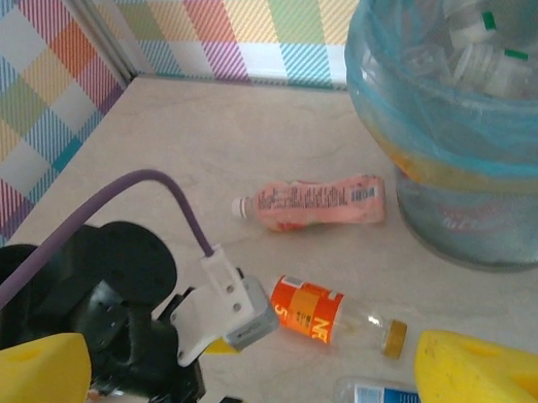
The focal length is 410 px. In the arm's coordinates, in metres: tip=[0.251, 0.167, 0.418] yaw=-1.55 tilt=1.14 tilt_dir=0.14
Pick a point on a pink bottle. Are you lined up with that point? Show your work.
Pink bottle: pixel (286, 206)
Going straight down, the gripper lands: below the image
Offset right in the image ~ -0.039 m
Offset up in the image ~ 0.295 m
Image right, in the arm's axes = (cos(yaw), sin(yaw)) = (cos(-1.55), sin(-1.55)) = (0.021, -1.000)
Image up, in the arm's axes = (-sin(yaw), cos(yaw)) = (1.000, 0.021)
Move = offset right * image right + offset up * image up = -0.039 * (0.021, -1.000) + 0.295 * (1.000, 0.021) = (0.294, 0.045) m
Goal = tip + move = (0.251, 0.167) + (0.294, 0.045) = (0.545, 0.212) m
Length of the move = sqrt(0.294**2 + 0.045**2) = 0.297 m
Lined up (within 0.02 m)? 0.297 >= 0.02, so no
